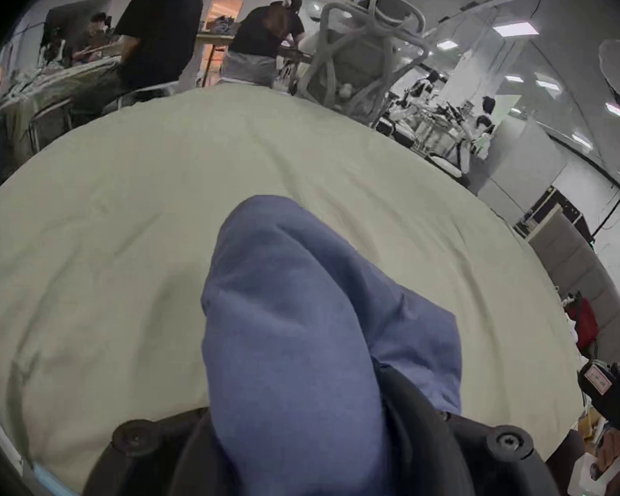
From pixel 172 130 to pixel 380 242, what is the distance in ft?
1.24

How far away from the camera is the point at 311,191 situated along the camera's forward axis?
11.38 inches

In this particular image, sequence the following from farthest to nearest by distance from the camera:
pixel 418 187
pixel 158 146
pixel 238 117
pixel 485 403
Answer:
pixel 418 187
pixel 238 117
pixel 158 146
pixel 485 403

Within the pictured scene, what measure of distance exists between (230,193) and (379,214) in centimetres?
20.8

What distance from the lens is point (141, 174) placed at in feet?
0.67

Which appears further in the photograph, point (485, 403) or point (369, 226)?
point (369, 226)

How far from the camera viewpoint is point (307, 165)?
1.126 feet

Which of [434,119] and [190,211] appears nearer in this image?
[190,211]

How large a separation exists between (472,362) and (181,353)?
0.28 m

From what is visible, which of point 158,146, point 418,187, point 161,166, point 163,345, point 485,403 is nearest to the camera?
point 163,345

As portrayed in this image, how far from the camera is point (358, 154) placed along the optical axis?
1.618ft

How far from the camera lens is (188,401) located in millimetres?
92

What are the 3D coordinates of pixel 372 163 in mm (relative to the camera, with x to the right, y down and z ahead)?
(146, -203, 485)

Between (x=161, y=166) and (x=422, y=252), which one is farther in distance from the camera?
(x=422, y=252)

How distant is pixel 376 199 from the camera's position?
34.6 cm

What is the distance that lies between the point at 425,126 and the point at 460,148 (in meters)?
0.99

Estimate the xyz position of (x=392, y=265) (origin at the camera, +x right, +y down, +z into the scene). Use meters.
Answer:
(0.096, 0.020, 0.242)

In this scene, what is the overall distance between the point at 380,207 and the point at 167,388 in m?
0.34

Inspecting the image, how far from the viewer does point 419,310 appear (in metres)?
0.12

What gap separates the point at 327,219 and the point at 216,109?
419 mm

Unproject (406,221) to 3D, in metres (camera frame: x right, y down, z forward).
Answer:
(0.157, -0.046, 0.336)

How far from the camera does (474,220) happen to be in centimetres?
56.1

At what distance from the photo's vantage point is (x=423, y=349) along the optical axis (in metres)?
0.11
